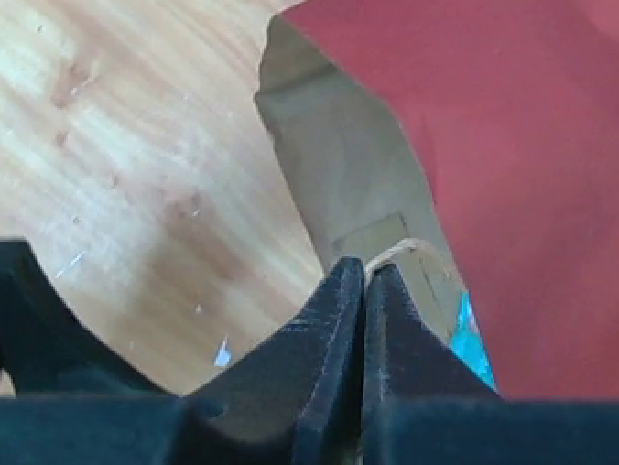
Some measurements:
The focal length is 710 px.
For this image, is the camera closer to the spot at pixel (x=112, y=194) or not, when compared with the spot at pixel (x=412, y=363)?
No
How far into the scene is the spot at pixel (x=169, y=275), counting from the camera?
0.395m
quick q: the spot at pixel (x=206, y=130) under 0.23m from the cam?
No
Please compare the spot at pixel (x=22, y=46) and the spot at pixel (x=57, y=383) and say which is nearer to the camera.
The spot at pixel (x=57, y=383)
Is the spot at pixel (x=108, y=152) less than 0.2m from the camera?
No
